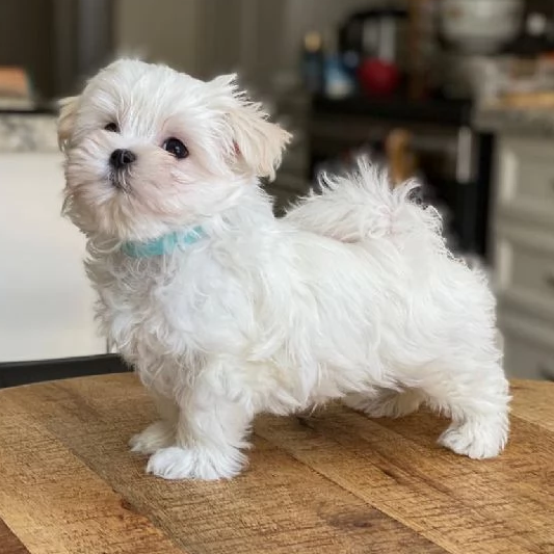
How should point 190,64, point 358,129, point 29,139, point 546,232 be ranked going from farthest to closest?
point 190,64
point 358,129
point 546,232
point 29,139

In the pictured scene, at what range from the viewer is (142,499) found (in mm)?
999

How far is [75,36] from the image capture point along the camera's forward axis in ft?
18.2

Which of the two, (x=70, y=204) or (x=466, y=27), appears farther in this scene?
(x=466, y=27)

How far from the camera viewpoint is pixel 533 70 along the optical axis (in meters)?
3.22

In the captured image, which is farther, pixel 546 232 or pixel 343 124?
pixel 343 124

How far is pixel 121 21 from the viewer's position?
5263mm

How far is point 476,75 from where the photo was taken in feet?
10.7

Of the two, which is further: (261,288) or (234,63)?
(234,63)

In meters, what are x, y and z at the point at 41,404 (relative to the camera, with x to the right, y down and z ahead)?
(-0.26, 0.14, 1.26)

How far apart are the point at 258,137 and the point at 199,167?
60 millimetres

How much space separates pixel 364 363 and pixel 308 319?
0.08 meters

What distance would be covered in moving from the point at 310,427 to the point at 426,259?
227 mm

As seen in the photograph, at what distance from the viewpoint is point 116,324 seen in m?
1.06

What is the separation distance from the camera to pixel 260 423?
1.23m

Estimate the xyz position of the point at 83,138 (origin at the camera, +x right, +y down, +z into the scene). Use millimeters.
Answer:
(-178, -127, 1041)

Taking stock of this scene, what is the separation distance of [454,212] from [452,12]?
2.58 ft

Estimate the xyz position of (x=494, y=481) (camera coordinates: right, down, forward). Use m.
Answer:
(0.20, 0.19, 1.06)

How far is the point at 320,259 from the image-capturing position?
109 cm

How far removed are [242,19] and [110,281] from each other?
146 inches

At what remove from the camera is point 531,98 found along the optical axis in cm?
299

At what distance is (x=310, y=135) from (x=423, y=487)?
108 inches

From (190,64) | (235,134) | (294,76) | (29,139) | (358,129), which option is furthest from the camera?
(190,64)
